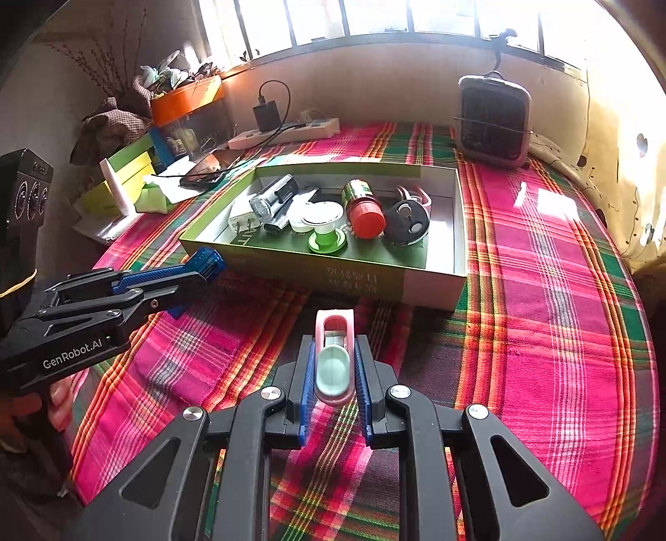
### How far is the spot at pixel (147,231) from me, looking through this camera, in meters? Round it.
About 0.33 meters.

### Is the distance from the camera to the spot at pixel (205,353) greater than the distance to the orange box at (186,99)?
no

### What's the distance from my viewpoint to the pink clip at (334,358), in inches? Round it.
I'd say 4 inches.

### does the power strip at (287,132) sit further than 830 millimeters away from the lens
no

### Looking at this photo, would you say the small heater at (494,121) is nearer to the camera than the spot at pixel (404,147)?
yes

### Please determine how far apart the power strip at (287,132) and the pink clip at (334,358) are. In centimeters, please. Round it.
Roughly 50 centimeters in a straight line.

